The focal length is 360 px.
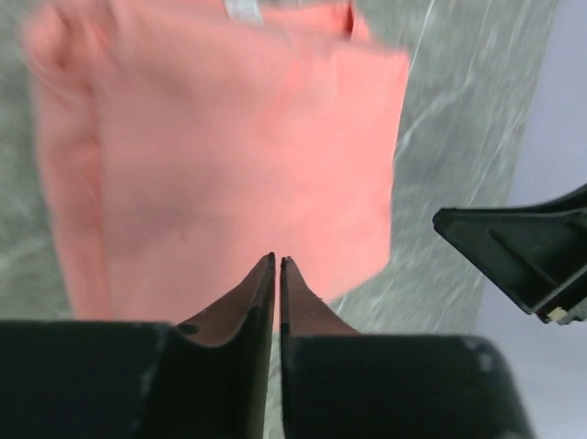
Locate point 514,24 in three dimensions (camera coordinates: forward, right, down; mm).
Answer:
(475, 294, -259)

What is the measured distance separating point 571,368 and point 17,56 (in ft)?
2.725

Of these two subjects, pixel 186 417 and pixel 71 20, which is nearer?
pixel 186 417

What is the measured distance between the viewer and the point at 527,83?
22.13 inches

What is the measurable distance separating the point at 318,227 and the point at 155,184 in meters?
0.131

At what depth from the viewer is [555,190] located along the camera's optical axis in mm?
603

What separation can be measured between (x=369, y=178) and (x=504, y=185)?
0.422 m

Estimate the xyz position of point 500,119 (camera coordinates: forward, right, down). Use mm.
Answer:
(525, 303, -146)

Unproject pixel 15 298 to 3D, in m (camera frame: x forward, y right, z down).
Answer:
(0.177, -0.139, 0.039)

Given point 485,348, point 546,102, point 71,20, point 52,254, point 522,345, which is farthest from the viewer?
point 522,345

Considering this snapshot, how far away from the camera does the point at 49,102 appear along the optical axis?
0.545 feet

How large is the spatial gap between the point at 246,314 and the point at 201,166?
137 millimetres

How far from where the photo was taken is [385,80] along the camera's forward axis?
281 mm

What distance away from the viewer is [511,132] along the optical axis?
1.867 feet

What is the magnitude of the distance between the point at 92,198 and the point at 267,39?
0.429 ft

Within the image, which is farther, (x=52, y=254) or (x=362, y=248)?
(x=362, y=248)

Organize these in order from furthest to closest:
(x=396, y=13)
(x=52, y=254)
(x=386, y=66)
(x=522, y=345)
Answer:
1. (x=522, y=345)
2. (x=396, y=13)
3. (x=386, y=66)
4. (x=52, y=254)

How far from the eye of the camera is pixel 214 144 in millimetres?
206

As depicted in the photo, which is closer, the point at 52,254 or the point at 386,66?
the point at 52,254

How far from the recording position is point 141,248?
19.4 centimetres

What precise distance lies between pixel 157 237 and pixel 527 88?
0.620m

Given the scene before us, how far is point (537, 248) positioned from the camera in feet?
0.750

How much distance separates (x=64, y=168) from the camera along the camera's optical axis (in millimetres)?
177
